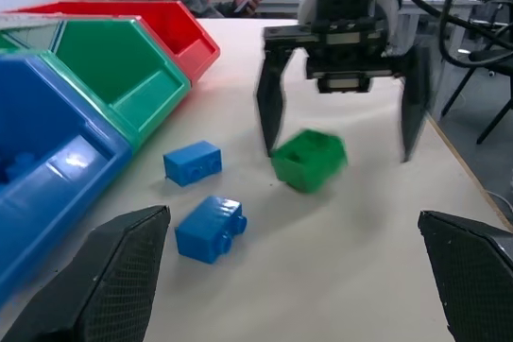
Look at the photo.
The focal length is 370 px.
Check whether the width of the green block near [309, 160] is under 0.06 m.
Yes
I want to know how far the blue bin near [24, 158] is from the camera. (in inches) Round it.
8 in
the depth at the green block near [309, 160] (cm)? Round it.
22 cm
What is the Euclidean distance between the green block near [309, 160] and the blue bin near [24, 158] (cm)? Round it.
16 cm
